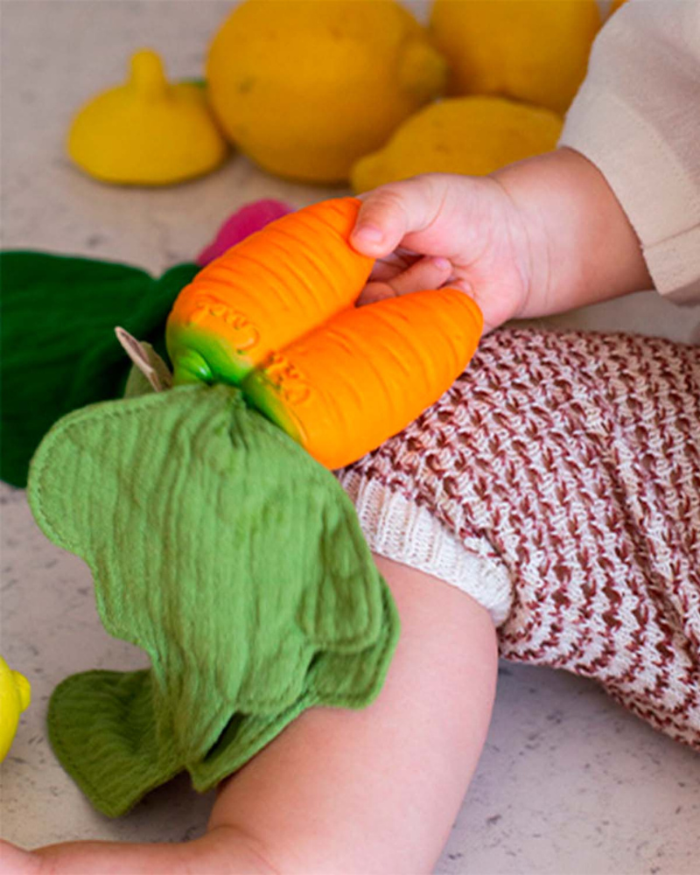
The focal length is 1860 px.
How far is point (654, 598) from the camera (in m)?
0.52
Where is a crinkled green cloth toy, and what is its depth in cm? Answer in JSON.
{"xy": [204, 588], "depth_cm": 48.2}
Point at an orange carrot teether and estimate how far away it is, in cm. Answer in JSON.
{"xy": [318, 334], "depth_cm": 49.2}
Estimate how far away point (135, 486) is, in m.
0.49
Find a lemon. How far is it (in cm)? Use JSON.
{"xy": [460, 141], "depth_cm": 71.7}
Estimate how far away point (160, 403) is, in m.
0.48
